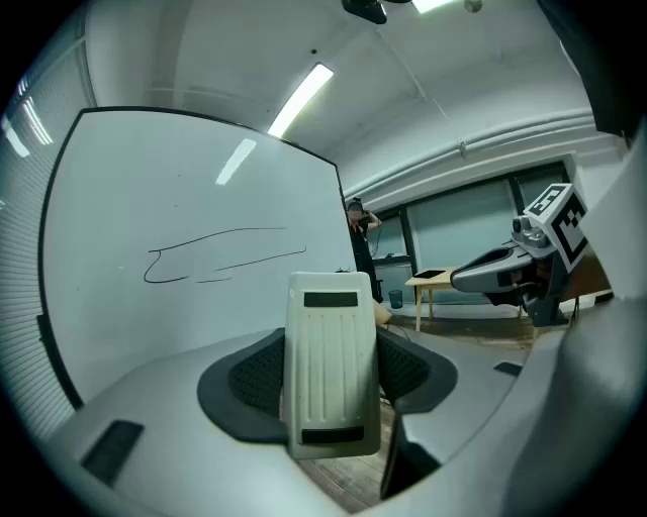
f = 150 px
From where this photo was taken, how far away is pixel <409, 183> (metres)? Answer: 1.915 metres.
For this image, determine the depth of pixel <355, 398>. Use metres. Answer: I'd estimate 0.060 metres.
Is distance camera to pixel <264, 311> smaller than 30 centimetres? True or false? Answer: False
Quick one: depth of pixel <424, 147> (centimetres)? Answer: Its depth is about 154.6 centimetres.
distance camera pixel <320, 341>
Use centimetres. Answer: 7.7 centimetres from the camera.
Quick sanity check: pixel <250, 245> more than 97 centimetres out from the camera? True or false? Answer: False
